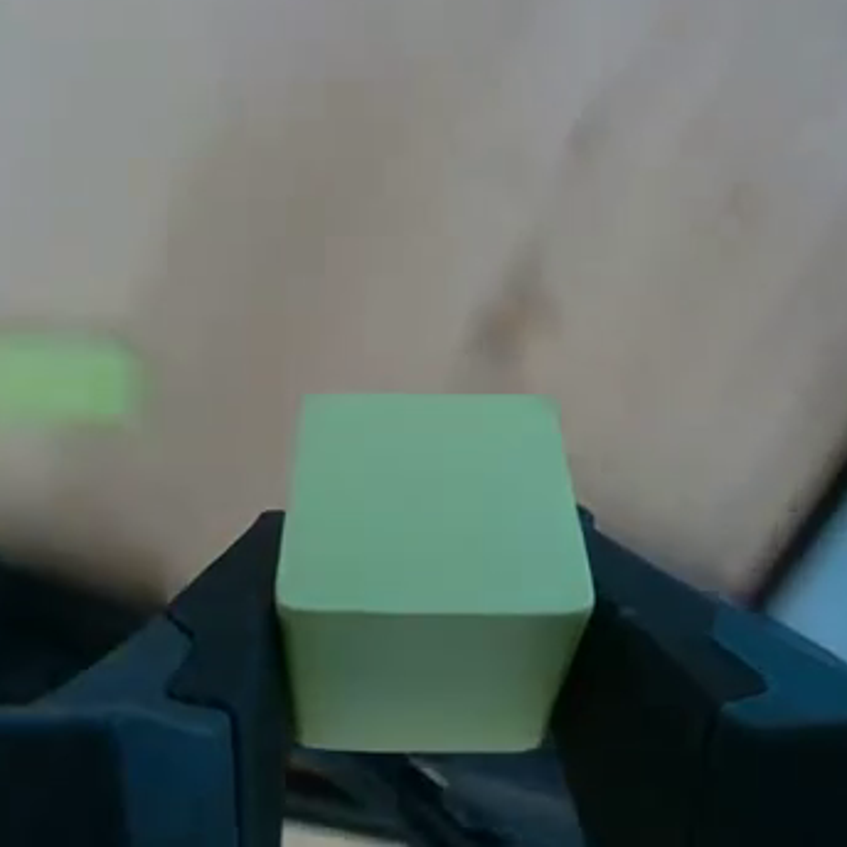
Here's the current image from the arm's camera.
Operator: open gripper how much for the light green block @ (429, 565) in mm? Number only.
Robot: 32
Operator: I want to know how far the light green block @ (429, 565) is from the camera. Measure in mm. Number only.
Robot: 78
